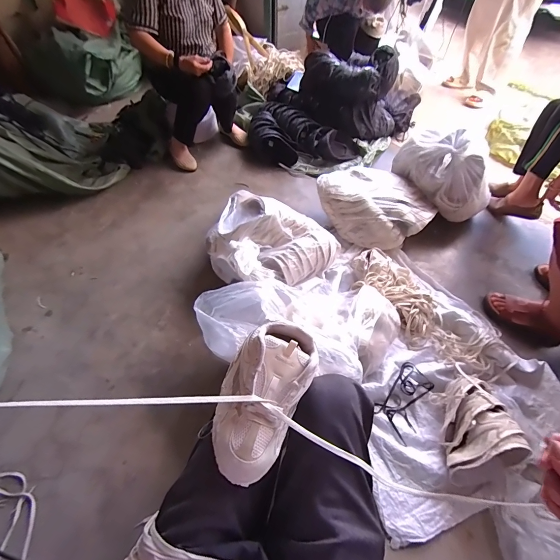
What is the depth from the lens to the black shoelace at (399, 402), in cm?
96.9
